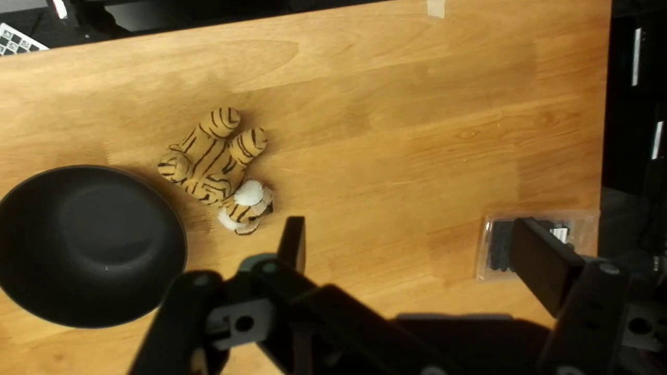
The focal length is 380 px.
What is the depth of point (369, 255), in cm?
51.6
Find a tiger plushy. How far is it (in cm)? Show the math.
Location: (205, 162)
Edge pixels: (189, 134), (273, 201)
Size in pixels = sqrt((273 - 189)^2 + (201 - 134)^2) = 107 px
True size: about 10.7 cm
Distance from the camera = focal length * true size / size in pixels = 380 * 10.7 / 107 = 38.0 cm
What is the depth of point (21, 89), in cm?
37.8
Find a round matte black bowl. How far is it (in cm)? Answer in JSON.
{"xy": [94, 251], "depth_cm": 42.8}
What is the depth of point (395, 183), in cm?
49.6
